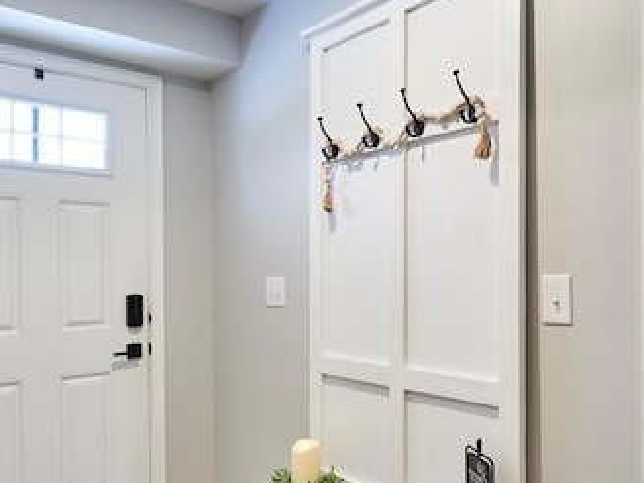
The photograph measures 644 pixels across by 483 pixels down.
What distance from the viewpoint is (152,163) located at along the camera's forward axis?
2828 millimetres

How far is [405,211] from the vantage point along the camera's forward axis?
1.92 m

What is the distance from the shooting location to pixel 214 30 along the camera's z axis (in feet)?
9.05

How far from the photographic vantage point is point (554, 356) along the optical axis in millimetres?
1563

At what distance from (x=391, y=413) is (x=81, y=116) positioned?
1.87 metres

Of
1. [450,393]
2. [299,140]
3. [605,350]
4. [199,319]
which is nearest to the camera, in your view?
[605,350]

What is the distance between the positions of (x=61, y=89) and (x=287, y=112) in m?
1.01

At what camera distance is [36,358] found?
2465mm

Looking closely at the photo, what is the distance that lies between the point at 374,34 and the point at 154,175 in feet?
4.25

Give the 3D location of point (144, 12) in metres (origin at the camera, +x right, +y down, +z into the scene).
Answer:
(-0.76, -0.97, 2.55)

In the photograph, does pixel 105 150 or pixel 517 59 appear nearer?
pixel 517 59

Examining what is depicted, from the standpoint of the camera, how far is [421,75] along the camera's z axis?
190cm

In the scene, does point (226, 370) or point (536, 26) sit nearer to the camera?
point (536, 26)

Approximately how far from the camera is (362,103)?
6.92ft

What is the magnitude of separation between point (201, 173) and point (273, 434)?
133cm

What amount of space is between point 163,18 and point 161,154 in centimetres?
61

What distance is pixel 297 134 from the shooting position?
247cm

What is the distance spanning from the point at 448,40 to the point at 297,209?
923 millimetres

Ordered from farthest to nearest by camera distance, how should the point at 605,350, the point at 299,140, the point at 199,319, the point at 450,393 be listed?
the point at 199,319, the point at 299,140, the point at 450,393, the point at 605,350

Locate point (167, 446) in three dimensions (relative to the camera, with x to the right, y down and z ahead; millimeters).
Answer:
(-750, 1000, 2815)

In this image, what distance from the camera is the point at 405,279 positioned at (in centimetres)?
192

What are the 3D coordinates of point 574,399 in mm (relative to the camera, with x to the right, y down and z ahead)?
(651, 410, 1515)

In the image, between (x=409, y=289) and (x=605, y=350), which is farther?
(x=409, y=289)
